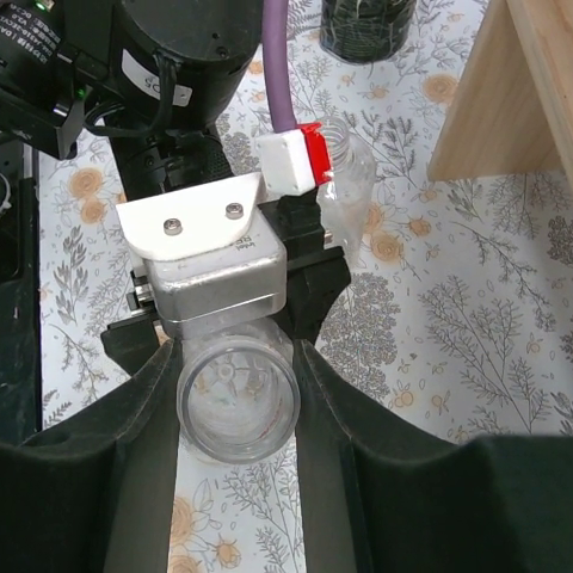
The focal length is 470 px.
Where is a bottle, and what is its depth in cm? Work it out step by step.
Pixel: (362, 30)
Edge pixels: (320, 31), (407, 31)
Size in the image = 407 - 320 = 87 px
Physical size ~ 9.4 cm
Depth = focal length * physical size / size in the image = 470 * 9.4 / 87 = 50.8 cm
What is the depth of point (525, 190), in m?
0.450
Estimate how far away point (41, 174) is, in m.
0.536
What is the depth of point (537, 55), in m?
0.249
